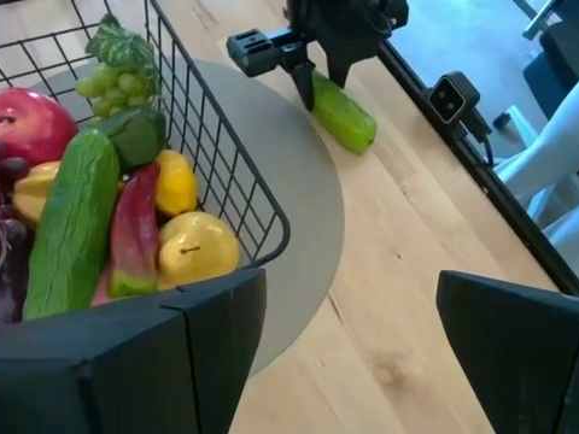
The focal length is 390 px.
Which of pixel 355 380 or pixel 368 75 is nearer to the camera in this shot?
pixel 355 380

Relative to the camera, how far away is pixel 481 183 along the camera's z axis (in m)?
0.449

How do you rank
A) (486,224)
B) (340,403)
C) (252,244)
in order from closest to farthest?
1. (340,403)
2. (252,244)
3. (486,224)

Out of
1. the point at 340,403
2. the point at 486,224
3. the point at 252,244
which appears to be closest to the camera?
the point at 340,403

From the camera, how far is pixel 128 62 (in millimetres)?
348

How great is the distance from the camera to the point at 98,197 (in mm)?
288

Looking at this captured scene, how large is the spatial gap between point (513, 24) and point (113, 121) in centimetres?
195.4

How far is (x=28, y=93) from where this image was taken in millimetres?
351

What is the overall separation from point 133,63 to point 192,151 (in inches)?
4.07

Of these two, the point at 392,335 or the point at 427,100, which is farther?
the point at 427,100

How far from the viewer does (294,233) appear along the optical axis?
1.303 ft

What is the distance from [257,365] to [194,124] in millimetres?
260

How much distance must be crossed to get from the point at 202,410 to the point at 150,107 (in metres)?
0.348

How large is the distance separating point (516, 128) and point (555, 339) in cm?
158.5

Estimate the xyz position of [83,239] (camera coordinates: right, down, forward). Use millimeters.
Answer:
(-137, 15, 270)

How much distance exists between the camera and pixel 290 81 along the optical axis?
48.0cm

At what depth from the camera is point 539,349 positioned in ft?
0.228

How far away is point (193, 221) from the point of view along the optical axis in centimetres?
32.7

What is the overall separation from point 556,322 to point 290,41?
0.388 metres

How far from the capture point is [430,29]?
160.4 cm

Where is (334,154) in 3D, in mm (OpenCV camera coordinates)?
(53, -71, 445)

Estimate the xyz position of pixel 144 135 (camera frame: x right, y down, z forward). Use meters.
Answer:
(-0.118, -0.067, 0.330)
